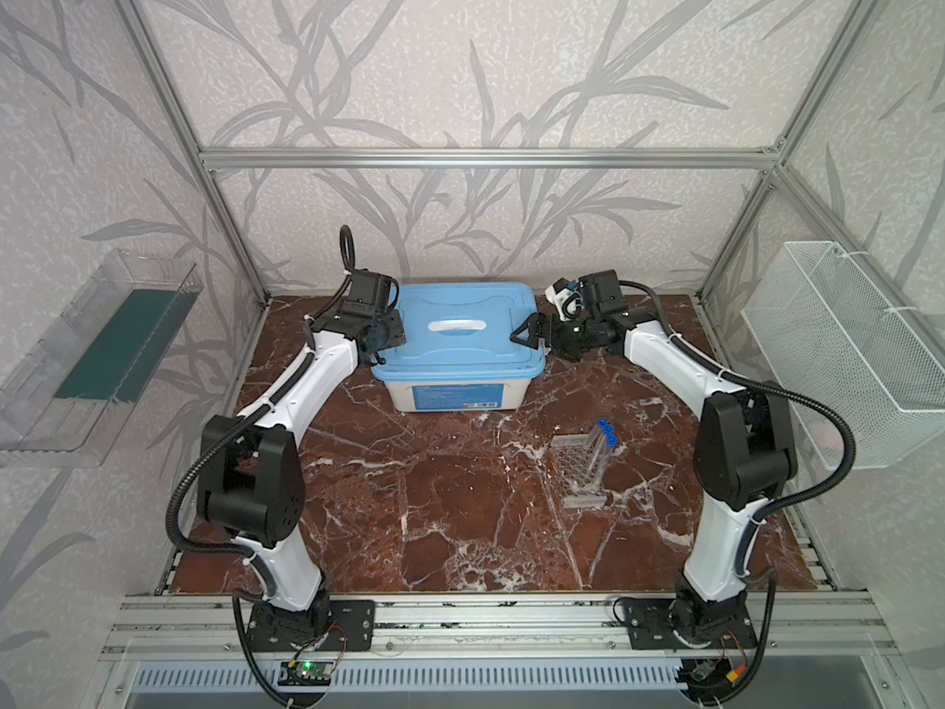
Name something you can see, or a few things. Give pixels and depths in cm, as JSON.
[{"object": "clear plastic test tube rack", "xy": [581, 464], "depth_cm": 91.1}, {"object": "test tube blue cap", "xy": [607, 430], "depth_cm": 80.4}]
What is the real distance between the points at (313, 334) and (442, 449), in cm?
44.2
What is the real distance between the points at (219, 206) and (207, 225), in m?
0.051
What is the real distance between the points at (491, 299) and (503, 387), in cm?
18.7
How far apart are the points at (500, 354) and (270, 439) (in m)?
0.492
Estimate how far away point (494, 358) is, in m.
0.882
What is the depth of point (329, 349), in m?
0.601
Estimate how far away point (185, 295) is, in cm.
74.7
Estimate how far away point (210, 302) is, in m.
1.053
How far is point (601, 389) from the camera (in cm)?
105.3
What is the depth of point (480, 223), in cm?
111.8
